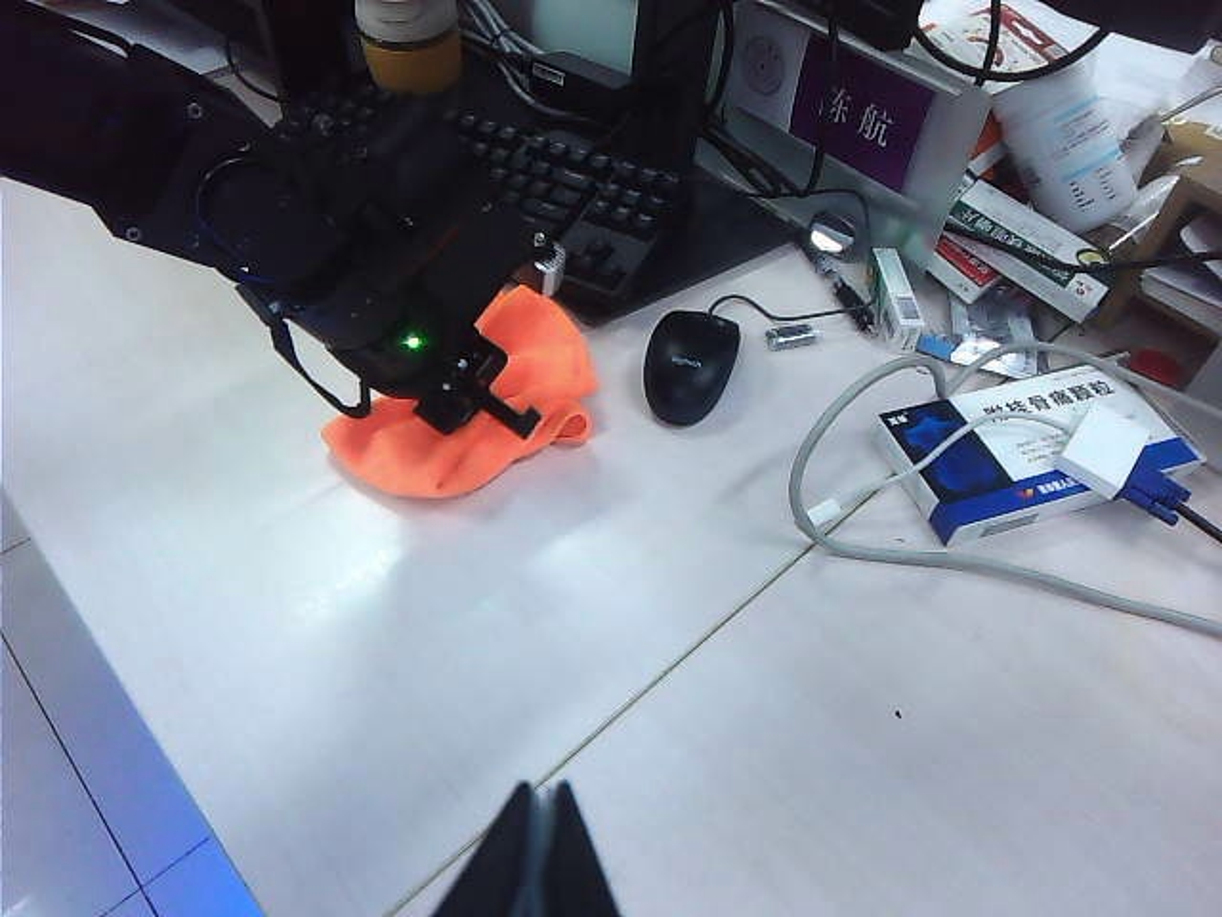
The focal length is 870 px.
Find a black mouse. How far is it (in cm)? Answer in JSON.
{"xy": [694, 344], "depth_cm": 59.8}
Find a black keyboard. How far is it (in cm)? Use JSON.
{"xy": [613, 209], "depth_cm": 66.7}
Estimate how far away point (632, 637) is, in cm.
48.6
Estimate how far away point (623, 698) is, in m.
0.463
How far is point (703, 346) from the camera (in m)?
0.596
